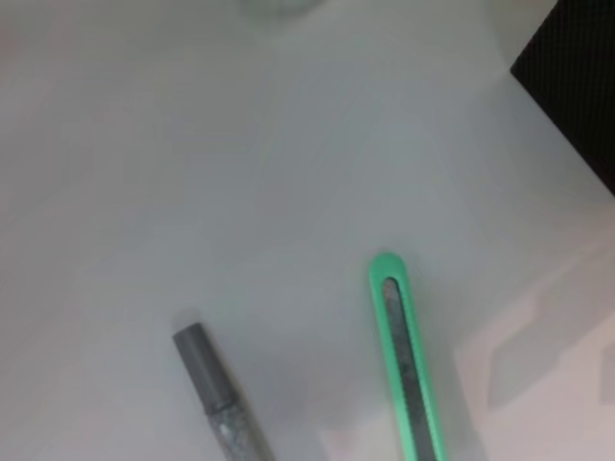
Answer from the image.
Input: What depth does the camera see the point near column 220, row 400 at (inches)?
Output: The point near column 220, row 400 appears at a camera distance of 8.5 in.
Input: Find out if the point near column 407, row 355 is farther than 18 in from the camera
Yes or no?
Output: No.
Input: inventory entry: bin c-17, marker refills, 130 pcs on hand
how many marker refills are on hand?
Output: there are 130 pcs of marker refills on hand.
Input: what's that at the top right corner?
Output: part of a black, textured object
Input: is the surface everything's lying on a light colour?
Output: yes, the surface is a pale whitish grey.
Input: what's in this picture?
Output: a pale surface seen from above with a slim green object with a dark strip down its middle, a grey pen-like item, and part of something black at the edge.
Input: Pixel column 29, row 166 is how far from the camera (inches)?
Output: The picture puts pixel column 29, row 166 at a depth of 9.4 in.
